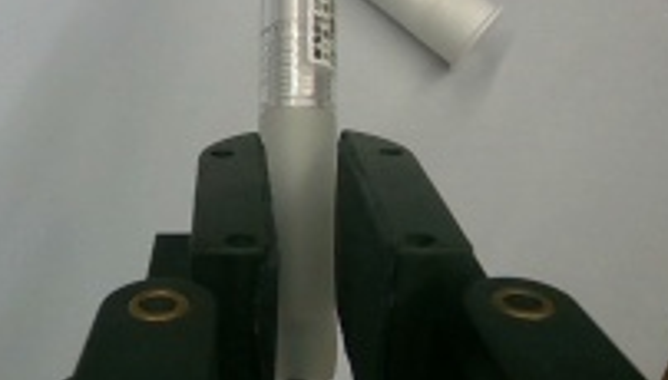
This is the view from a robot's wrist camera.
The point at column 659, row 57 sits 29.2 cm from the camera.
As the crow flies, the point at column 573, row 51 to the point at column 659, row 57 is 3.4 cm.
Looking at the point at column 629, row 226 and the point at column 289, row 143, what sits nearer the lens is the point at column 289, row 143.
